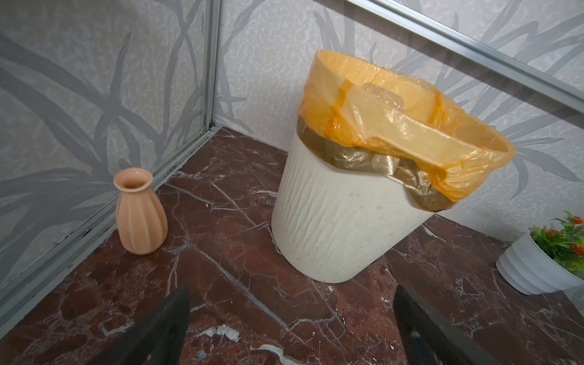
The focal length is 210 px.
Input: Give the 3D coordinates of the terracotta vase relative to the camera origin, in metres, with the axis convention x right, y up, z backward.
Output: -0.193, -0.044, -0.263
